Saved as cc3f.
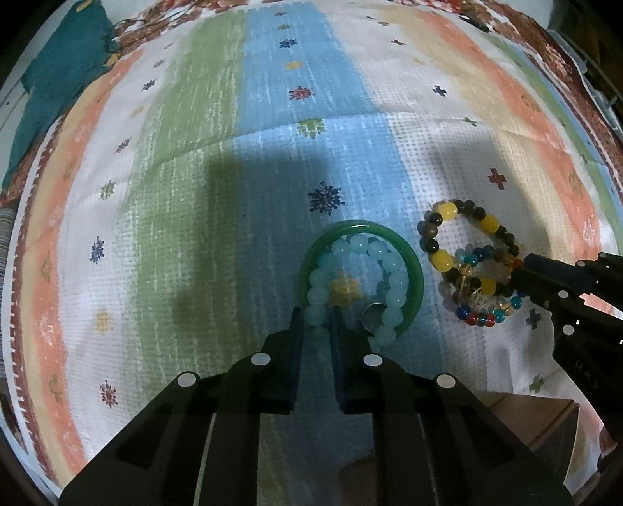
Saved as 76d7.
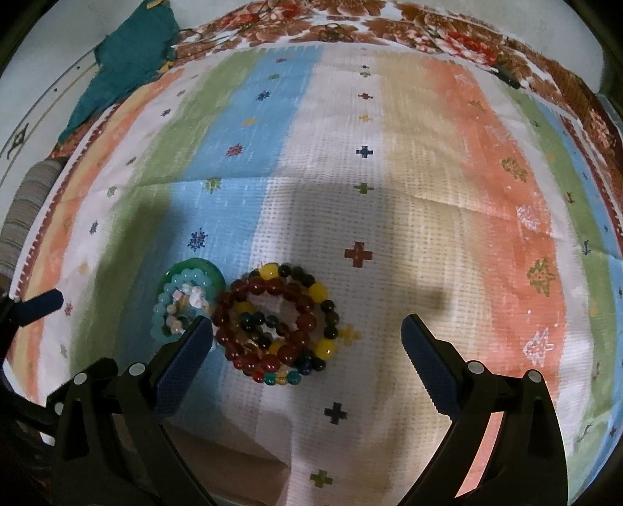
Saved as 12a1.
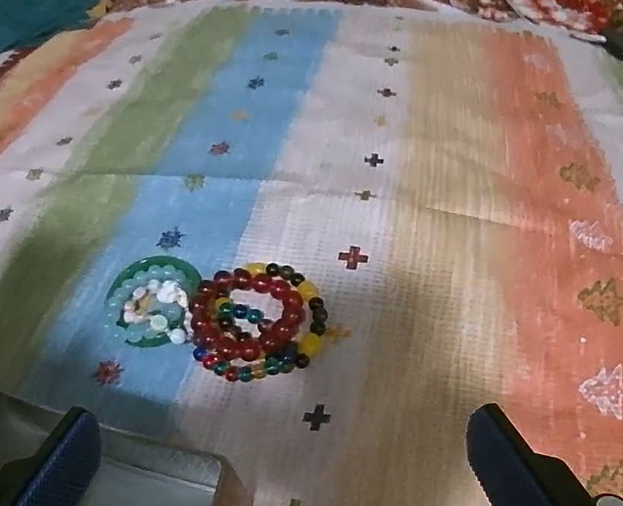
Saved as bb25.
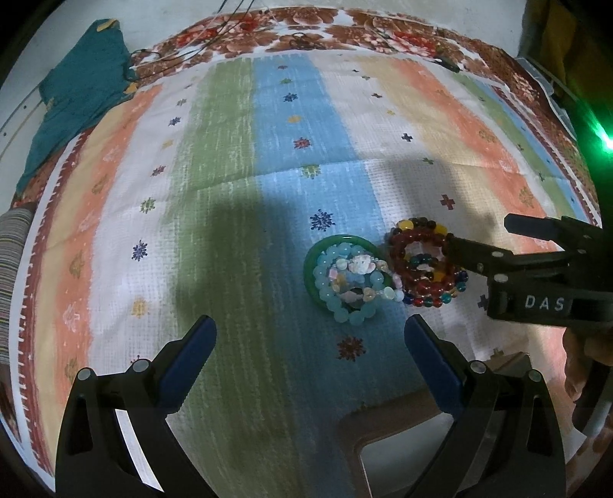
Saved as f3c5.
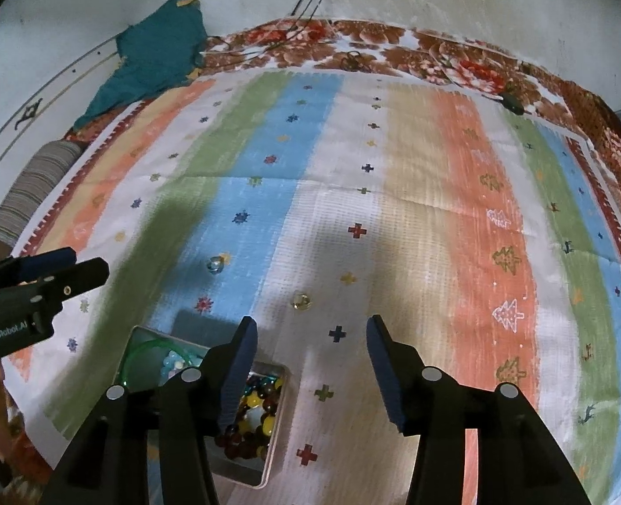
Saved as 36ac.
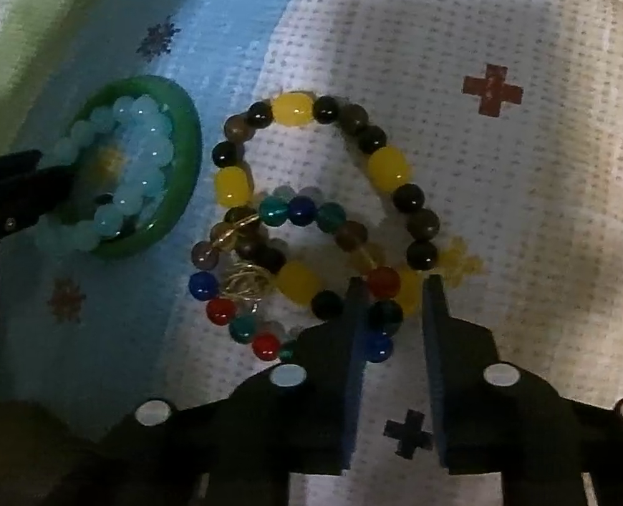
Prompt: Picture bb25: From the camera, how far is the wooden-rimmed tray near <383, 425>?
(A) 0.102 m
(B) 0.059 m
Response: A

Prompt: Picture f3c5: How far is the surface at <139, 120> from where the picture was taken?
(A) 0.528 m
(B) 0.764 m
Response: A

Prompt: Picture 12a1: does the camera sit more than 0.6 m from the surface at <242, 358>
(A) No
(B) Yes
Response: A

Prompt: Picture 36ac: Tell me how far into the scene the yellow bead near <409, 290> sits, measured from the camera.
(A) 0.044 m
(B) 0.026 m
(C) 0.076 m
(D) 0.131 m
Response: D

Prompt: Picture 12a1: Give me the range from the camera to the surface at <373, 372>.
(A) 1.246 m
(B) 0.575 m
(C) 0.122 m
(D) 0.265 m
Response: D

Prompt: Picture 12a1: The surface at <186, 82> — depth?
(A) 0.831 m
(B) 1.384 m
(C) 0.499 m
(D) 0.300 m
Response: C

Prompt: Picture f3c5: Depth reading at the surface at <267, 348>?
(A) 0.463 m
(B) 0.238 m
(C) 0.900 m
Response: B

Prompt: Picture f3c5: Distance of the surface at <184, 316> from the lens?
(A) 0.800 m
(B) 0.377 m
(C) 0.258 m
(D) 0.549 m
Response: C

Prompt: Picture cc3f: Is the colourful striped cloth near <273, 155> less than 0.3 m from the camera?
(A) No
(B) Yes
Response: B

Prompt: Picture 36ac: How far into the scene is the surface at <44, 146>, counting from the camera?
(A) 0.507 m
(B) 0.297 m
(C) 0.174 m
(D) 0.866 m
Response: C

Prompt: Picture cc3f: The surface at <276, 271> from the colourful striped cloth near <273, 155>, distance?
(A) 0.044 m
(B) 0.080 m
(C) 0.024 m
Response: B

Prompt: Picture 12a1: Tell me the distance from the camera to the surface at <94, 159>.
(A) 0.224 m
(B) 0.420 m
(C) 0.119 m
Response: B

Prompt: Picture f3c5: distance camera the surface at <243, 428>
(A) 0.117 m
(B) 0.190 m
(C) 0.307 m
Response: B

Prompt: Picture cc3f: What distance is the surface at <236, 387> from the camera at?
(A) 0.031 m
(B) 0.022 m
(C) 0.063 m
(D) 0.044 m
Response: C

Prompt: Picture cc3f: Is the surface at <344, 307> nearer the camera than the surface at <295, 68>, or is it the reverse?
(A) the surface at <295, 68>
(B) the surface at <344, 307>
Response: B

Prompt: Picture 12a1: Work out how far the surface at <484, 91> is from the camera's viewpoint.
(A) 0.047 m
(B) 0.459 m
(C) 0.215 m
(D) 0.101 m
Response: B

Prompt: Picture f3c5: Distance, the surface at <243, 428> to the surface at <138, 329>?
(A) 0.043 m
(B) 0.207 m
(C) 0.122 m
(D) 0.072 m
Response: C

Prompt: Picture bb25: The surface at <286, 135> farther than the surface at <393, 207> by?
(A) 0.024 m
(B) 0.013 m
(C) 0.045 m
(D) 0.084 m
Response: C

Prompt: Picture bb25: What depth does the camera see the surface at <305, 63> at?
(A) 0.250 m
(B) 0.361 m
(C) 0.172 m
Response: B

